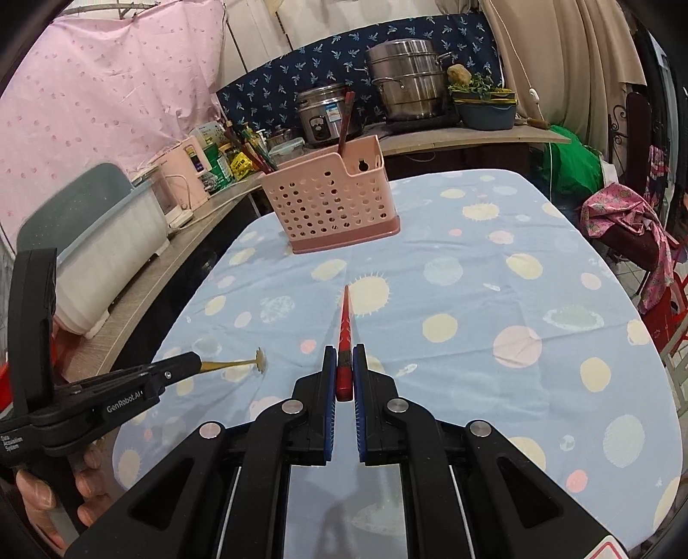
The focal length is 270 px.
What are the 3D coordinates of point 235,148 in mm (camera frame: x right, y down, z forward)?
(-508, -645, 1032)

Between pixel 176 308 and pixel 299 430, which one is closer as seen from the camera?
pixel 299 430

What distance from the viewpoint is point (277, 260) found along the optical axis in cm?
45.4

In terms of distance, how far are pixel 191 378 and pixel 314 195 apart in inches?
12.21

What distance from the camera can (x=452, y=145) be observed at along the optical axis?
0.715 metres

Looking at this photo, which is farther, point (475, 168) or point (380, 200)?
point (475, 168)

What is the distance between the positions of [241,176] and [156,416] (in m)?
1.022

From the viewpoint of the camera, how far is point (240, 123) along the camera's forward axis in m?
1.193

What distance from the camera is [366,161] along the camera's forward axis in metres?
0.381

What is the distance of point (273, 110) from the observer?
3.754 ft

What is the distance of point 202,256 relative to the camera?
2.398 feet

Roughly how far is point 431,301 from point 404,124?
2.688 ft

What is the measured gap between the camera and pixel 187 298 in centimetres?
74.3

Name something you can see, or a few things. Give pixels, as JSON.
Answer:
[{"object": "red chopstick", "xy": [345, 327]}]

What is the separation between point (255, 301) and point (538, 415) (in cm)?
37.7

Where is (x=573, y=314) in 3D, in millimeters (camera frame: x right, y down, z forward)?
(230, 26, 195)

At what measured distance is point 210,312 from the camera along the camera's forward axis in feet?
1.309
